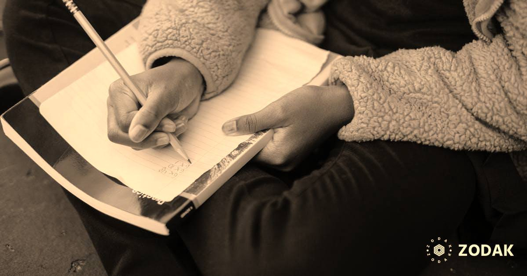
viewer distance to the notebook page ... 51.2 centimeters
